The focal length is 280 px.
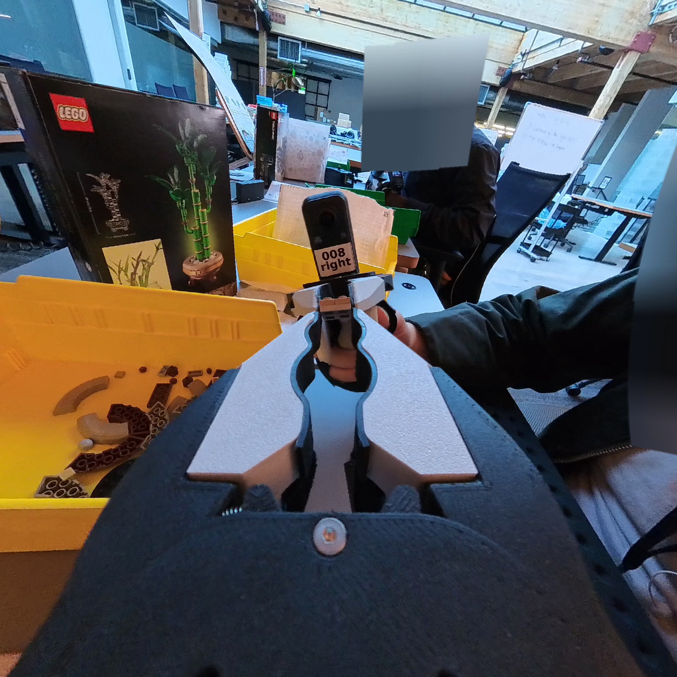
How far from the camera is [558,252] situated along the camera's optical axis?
168.85 inches

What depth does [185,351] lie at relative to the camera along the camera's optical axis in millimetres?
336

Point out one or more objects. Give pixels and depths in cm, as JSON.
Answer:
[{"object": "yellow bin", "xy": [146, 322], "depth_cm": 31.2}, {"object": "box", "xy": [139, 190], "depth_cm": 31.8}]

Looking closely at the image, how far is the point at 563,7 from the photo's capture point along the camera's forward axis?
3.869m

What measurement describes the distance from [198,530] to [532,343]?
435 millimetres

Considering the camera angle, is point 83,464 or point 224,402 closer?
point 224,402

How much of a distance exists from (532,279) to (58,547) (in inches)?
154.24

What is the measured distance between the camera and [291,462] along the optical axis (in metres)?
0.071

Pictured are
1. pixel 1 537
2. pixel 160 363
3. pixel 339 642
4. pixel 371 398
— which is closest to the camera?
pixel 339 642

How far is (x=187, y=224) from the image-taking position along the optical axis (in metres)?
0.379

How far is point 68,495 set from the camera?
21.6 cm

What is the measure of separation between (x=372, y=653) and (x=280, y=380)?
2.51 inches

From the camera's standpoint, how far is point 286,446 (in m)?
0.070

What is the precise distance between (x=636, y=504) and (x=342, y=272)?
0.373 m

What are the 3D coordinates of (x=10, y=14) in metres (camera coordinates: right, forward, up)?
(-3.786, 3.274, 3.738)

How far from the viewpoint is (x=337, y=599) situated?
43mm

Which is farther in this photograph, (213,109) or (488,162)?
(488,162)

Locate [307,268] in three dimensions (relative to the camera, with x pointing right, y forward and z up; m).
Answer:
(-0.054, 0.491, 0.120)
